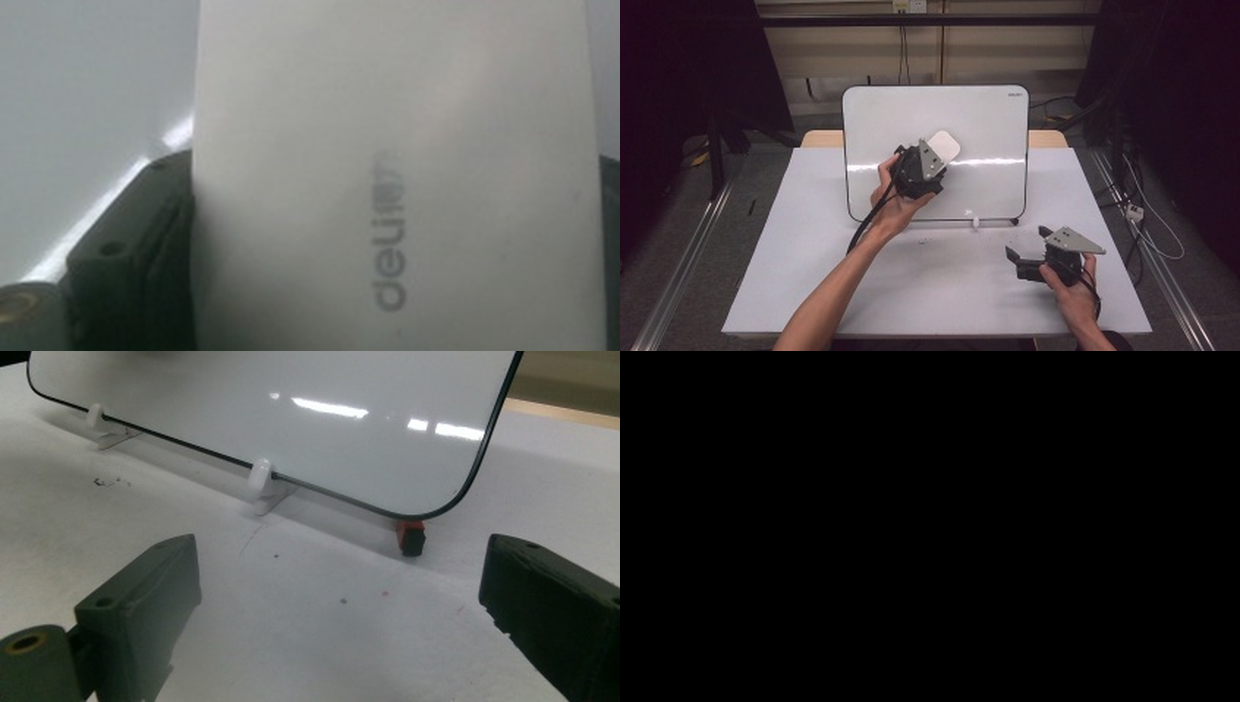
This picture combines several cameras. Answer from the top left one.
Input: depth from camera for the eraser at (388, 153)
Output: 8.8 centimetres
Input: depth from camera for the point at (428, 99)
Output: 8.8 centimetres
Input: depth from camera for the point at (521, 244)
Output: 8.5 centimetres
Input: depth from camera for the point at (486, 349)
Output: 8.3 centimetres
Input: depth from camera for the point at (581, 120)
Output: 8.7 centimetres
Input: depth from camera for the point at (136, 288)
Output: 7.0 centimetres
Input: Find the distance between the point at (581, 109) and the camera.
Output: 8.7 centimetres
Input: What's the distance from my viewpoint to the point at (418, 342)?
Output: 8.4 centimetres
